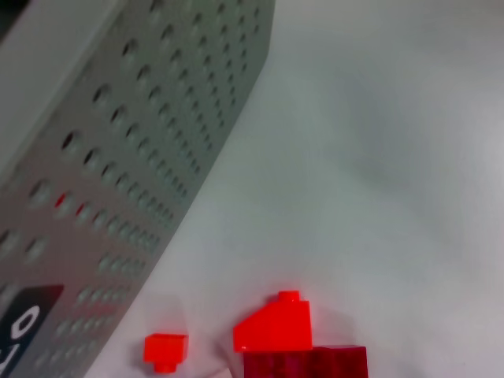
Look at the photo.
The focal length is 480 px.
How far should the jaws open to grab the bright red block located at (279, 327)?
Around 2 cm, I'd say.
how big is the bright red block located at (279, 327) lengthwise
It comes to about 3 cm.
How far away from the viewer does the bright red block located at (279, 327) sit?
It's roughly 19 cm from the lens.
